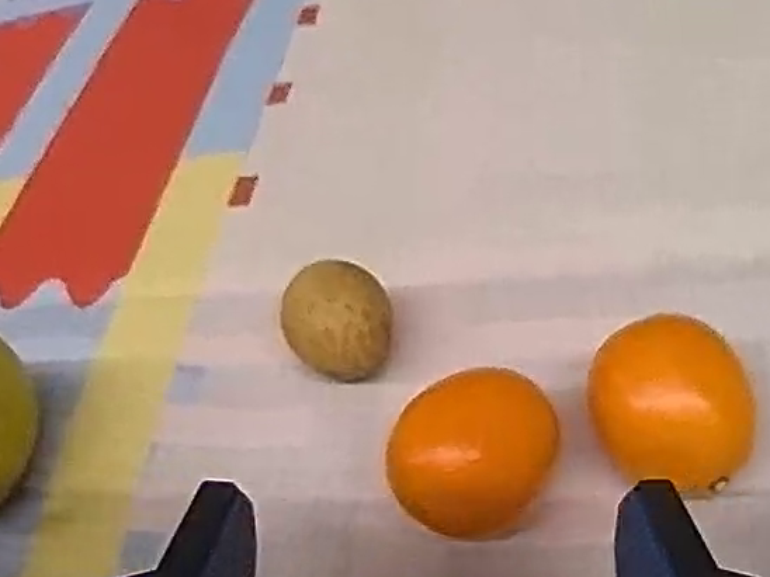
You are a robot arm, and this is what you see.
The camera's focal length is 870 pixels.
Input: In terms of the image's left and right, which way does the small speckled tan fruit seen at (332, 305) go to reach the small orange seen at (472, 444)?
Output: right
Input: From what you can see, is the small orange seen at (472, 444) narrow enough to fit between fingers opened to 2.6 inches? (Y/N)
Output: Y
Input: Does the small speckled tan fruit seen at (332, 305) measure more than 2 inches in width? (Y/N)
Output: N
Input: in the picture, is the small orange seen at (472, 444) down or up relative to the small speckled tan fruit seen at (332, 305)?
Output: down
